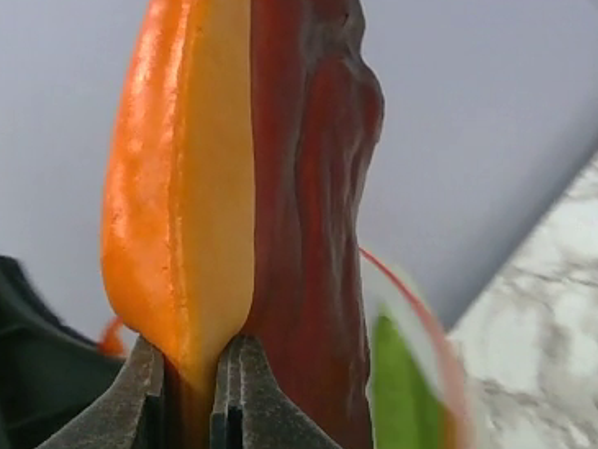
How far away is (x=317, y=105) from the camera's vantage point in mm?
177

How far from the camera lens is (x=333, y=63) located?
0.187 meters

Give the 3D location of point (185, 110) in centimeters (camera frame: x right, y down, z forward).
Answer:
(-2.4, -2.4, 13.5)

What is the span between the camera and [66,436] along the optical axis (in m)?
0.083

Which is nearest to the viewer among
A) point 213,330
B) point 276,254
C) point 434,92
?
point 213,330

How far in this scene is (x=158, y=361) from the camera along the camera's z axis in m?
0.117

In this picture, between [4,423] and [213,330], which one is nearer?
[213,330]

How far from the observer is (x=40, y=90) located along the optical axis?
57.9 cm

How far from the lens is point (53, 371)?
0.259 m

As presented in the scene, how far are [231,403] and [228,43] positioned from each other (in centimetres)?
8.5

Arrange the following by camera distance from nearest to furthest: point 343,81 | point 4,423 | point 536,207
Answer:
point 343,81, point 4,423, point 536,207

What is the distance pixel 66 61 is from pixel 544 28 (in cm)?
47.7

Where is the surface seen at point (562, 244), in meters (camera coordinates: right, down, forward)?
(0.256, 0.021, 0.657)

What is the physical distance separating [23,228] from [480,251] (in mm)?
484

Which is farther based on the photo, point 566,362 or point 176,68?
point 566,362

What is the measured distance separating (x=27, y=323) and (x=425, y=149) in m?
0.513

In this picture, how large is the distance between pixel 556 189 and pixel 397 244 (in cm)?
18.8

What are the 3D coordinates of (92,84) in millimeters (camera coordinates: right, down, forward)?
(-193, -130, 593)

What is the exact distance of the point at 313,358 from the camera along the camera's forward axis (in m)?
0.165

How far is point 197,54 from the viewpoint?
5.48 inches

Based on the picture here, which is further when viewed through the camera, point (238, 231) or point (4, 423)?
point (4, 423)

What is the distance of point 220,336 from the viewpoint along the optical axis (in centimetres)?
13.3

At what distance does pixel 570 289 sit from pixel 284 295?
521 millimetres
